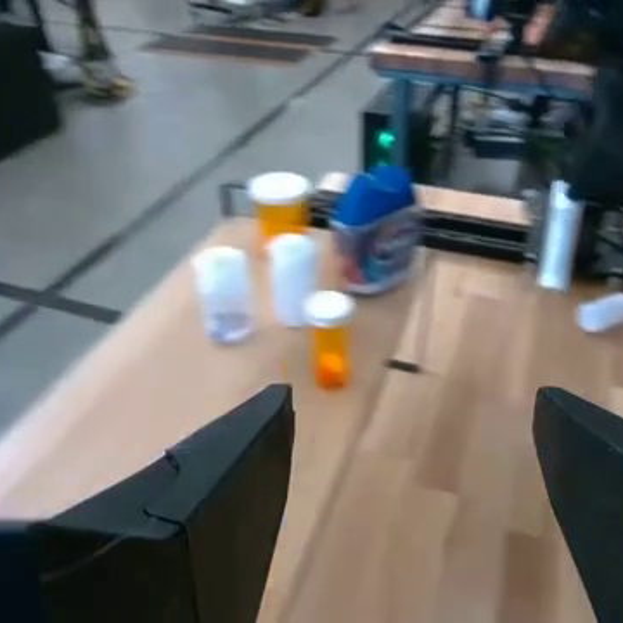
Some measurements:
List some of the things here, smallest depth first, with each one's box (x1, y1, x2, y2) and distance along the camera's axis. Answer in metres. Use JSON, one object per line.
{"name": "orange pill bottle", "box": [305, 291, 355, 389], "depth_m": 0.327}
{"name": "white bottle", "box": [192, 246, 253, 344], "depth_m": 0.369}
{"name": "white bottle", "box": [268, 234, 318, 327], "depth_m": 0.381}
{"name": "blue and white container", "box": [331, 166, 421, 296], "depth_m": 0.401}
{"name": "orange pill bottle", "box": [247, 171, 312, 247], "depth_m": 0.438}
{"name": "black box", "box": [362, 83, 436, 182], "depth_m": 2.207}

